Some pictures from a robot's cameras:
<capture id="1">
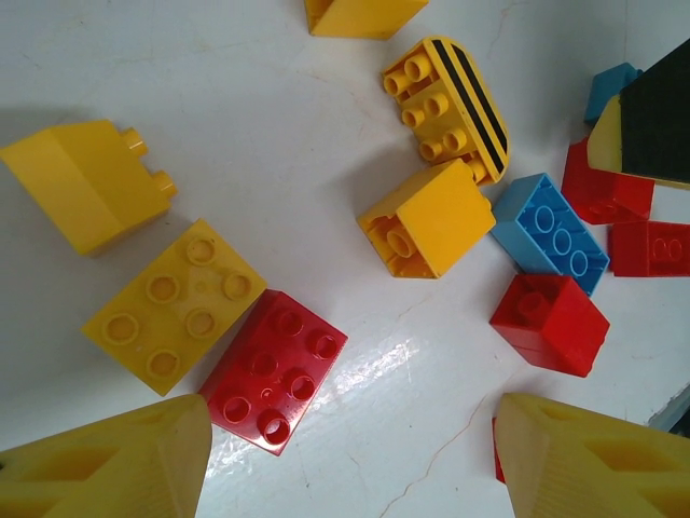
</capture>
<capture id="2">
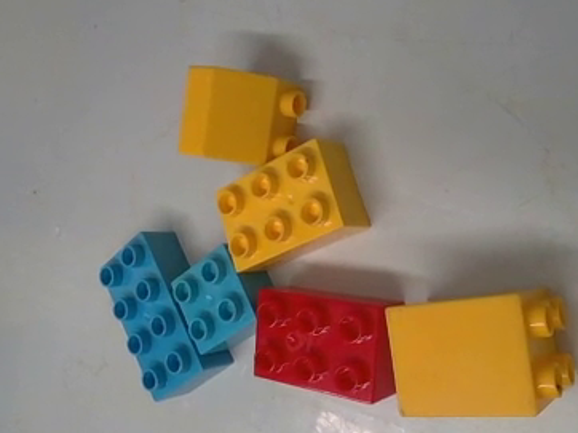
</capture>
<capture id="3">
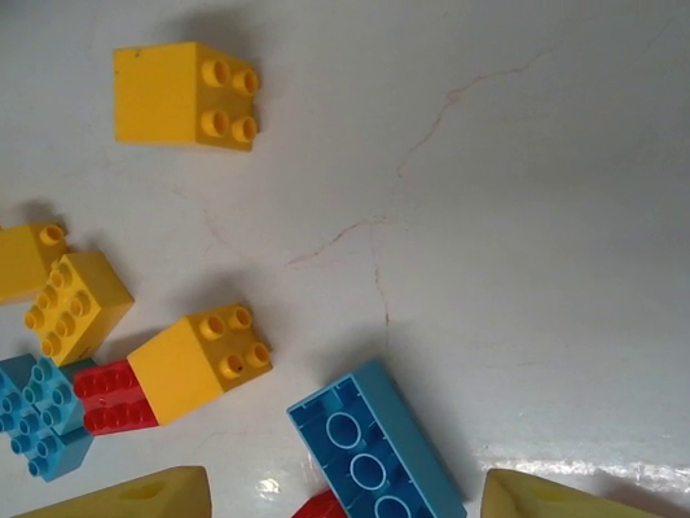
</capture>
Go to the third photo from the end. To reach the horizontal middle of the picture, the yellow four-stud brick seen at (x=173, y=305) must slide right.
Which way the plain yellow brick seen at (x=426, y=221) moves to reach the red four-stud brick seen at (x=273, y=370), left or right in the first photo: left.
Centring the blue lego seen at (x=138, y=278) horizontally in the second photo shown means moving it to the right.
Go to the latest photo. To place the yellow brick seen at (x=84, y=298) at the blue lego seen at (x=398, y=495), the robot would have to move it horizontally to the right in the image.
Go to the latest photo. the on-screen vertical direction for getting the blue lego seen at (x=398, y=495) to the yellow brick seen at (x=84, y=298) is up
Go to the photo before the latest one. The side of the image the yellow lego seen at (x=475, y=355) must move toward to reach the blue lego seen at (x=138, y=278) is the left.
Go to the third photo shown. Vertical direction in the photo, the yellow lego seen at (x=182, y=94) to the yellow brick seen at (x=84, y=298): down.
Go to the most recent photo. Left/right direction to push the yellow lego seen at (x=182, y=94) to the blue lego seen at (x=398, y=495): right.
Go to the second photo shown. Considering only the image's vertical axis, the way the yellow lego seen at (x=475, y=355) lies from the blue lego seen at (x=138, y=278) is down.
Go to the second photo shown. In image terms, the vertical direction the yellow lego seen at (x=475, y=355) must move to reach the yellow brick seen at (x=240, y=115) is up.
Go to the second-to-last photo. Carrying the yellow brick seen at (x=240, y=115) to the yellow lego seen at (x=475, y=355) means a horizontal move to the right in the frame.
